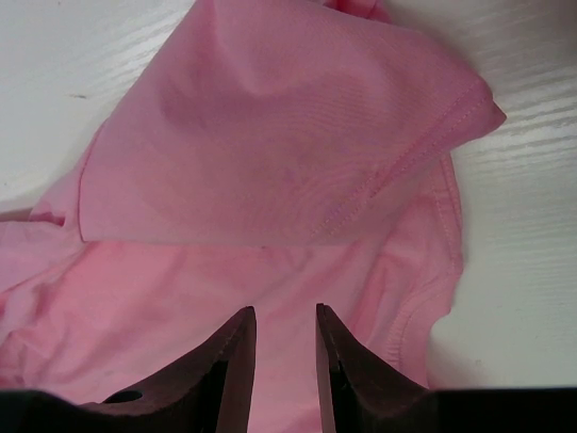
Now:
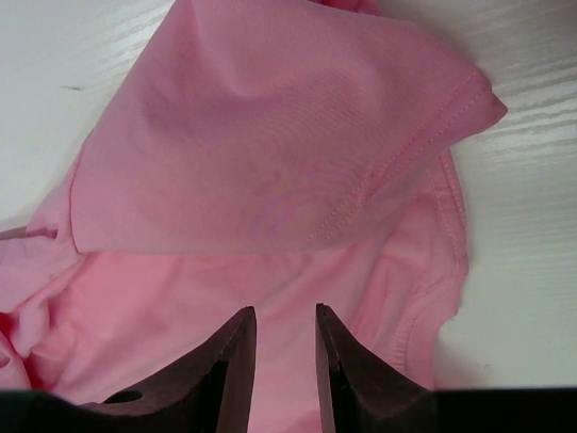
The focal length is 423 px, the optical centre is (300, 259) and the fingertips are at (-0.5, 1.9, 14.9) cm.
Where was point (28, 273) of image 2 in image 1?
[26, 257]
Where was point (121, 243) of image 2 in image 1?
[128, 233]
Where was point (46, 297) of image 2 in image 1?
[40, 282]
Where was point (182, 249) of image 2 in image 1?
[189, 240]
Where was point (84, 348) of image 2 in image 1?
[79, 337]
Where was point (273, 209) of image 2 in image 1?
[280, 204]
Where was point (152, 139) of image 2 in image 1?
[166, 130]
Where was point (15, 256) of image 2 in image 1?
[14, 239]
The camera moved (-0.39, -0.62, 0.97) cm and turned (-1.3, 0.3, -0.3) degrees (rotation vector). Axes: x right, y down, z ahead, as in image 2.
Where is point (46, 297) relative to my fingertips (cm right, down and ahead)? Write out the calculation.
In image 1: (40, 282)
Lens distortion: too large to triangulate
Estimated depth ≈ 29.0 cm
Right of the camera ≈ -17.7 cm
Down from the camera ≈ 2.6 cm
From the fingertips = (right, down, depth) - fingertips = (-17.7, 2.6, 29.0) - (-0.5, 1.9, 14.9) = (-17.2, 0.7, 14.1) cm
Between the fingers? no
